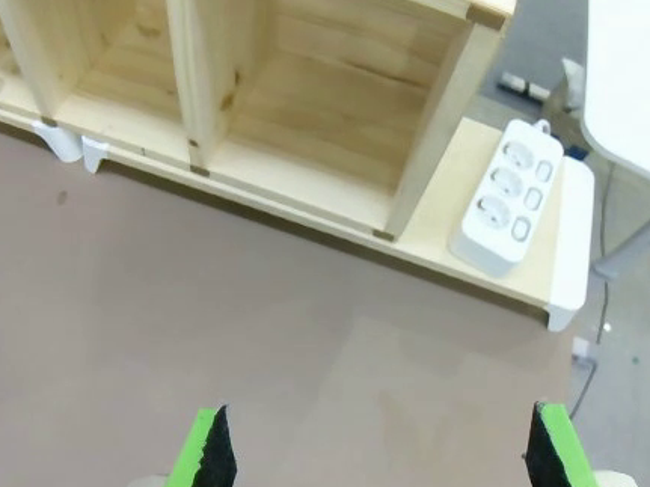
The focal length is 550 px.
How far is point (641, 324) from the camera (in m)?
1.682
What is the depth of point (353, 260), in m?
0.570
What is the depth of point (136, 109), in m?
0.518
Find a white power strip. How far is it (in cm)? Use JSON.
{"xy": [492, 240], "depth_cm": 50.1}
